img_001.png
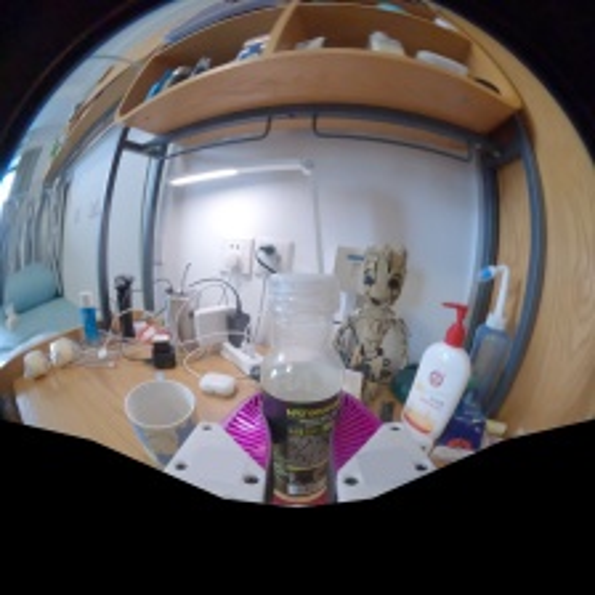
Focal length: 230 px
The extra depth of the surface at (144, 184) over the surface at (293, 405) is 43 centimetres.
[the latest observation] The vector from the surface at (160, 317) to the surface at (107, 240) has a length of 27 centimetres.
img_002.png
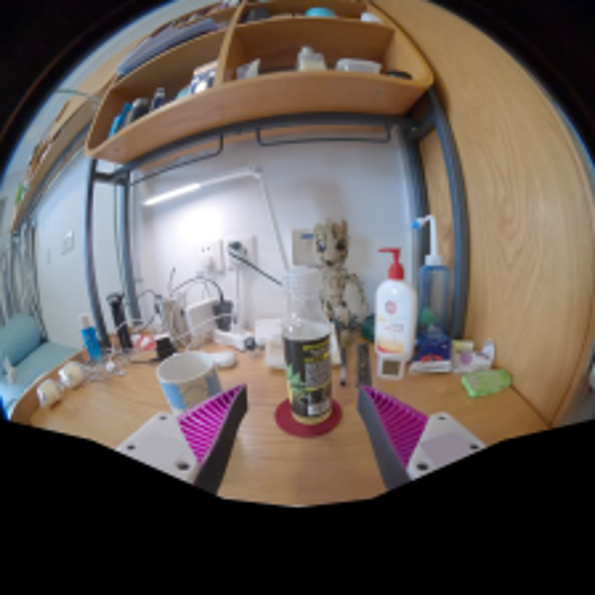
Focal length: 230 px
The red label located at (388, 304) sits 36 centimetres from the camera.
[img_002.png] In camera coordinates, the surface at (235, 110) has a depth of 34 centimetres.
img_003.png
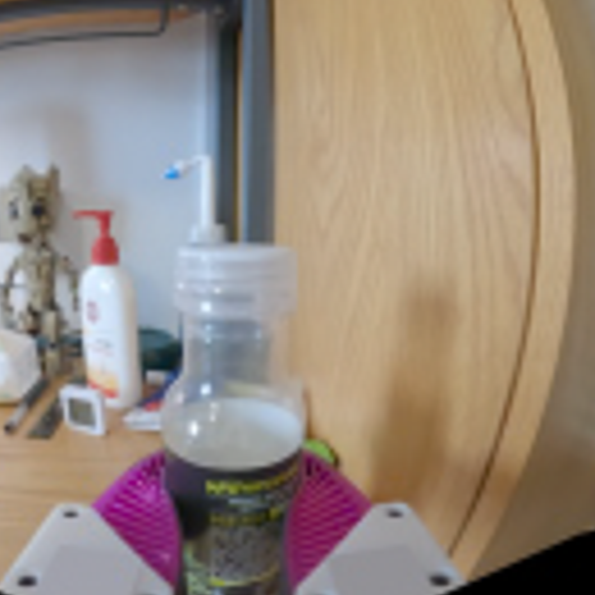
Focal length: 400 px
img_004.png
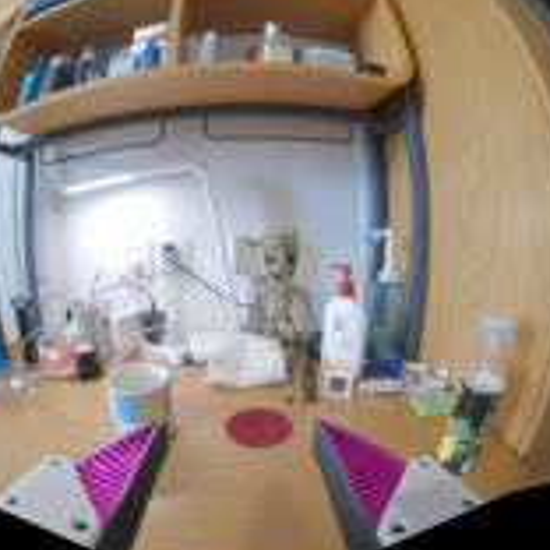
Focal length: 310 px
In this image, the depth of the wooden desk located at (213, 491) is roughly 25 centimetres.
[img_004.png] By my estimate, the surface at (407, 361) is 55 centimetres from the camera.
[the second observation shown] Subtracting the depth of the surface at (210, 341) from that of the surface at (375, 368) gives -17 centimetres.
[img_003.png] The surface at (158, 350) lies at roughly 44 centimetres from the camera.
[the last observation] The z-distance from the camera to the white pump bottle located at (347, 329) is 49 centimetres.
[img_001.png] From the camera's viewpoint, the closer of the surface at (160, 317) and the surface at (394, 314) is the surface at (394, 314).
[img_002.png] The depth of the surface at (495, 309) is 29 centimetres.
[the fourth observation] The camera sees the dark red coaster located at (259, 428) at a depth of 37 centimetres.
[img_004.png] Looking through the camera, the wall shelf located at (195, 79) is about 42 centimetres away.
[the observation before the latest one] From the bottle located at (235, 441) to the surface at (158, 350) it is 38 centimetres.
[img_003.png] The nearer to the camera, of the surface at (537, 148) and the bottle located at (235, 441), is the bottle located at (235, 441).
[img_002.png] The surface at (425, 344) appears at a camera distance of 38 centimetres.
